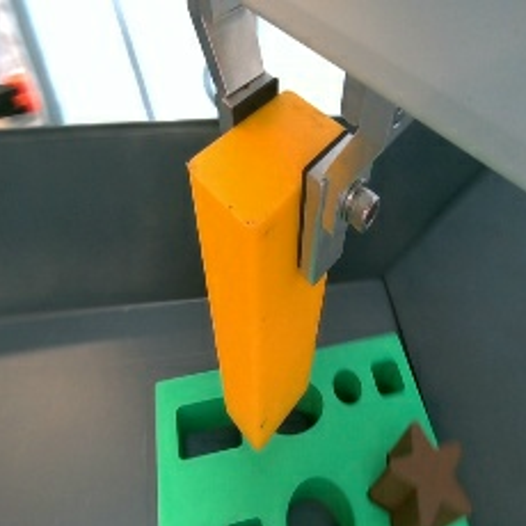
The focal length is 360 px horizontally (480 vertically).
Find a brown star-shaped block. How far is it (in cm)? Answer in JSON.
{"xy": [419, 488], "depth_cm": 23.3}
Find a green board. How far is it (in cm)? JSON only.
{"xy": [360, 396], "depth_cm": 31.8}
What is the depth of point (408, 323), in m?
0.402
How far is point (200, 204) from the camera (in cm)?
12.2
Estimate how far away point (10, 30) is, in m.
0.323
